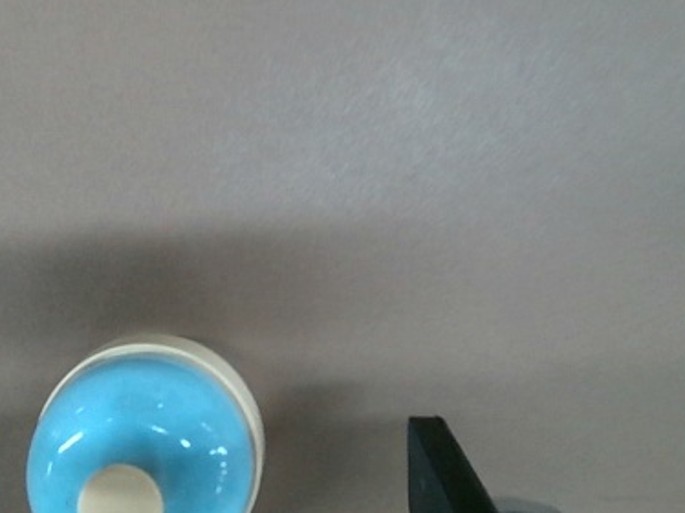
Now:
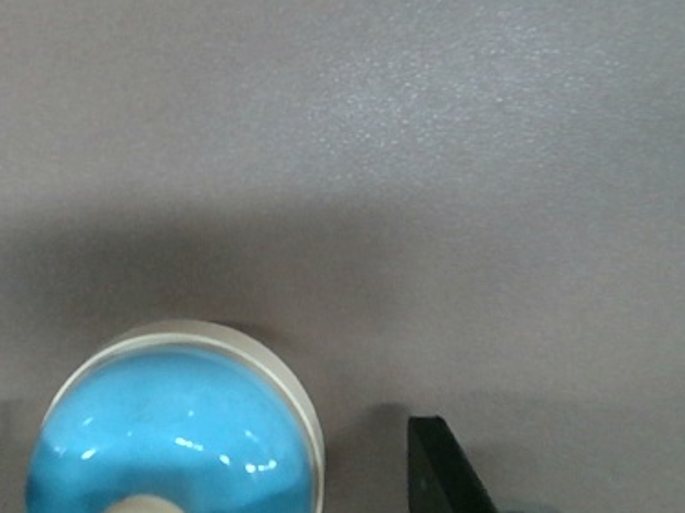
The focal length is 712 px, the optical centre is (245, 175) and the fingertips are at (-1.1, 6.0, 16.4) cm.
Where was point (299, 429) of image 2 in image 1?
[242, 421]
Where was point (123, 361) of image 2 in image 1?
[108, 365]
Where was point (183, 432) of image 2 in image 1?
[153, 420]
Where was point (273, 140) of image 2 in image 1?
[257, 181]
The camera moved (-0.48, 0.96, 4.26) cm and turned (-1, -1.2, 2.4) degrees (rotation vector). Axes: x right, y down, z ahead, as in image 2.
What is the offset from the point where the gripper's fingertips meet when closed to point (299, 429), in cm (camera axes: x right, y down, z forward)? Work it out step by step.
Match in image 1: (242, 421)
Lens distortion: small
With the camera's turn undone = (242, 421) rotated by (1, 1.2, -2.4) degrees = (267, 407)
Shift in x = 267 − 299 = -32 px
Pixels from centre = 267 − 245 = 22 px
Depth = (focal length × move right − pixels from centre × move ahead) / shift = (712 × (-0.48) − 22 × 4.26) / (-32) = (-341.76 − 93.72) / (-32) = -435.48 / (-32) = 13.6 cm
Right of the camera = (x − centre x) × depth / focal length = (299 − 245) × 13.6 / 712 = 1.0 cm
Down from the camera = (y − centre y) × depth / focal length = (429 − 175) × 13.6 / 712 = 4.9 cm
Offset = (right, down, depth) − fingertips = (1.0, 4.9, 13.6) − (-1.1, 6.0, 16.4) = (2.1, -1.1, -2.8) cm
Between the fingers? maybe
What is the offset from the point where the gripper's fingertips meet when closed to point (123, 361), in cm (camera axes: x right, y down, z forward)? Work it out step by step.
Match in image 1: (108, 365)
Lens distortion: small
With the camera's turn undone = (108, 365) rotated by (1, 1.2, -2.4) degrees = (132, 356)
Shift in x = 132 − 123 = 9 px, too small to triangulate
Depth by eye ≈ 14.5 cm
Right of the camera = (x − centre x) × depth / focal length = (123 − 245) × 14.5 / 712 = -2.5 cm
Down from the camera = (y − centre y) × depth / focal length = (361 − 175) × 14.5 / 712 = 3.8 cm
Offset = (right, down, depth) − fingertips = (-2.5, 3.8, 14.5) − (-1.1, 6.0, 16.4) = (-1.4, -2.2, -1.9) cm
Between the fingers? no
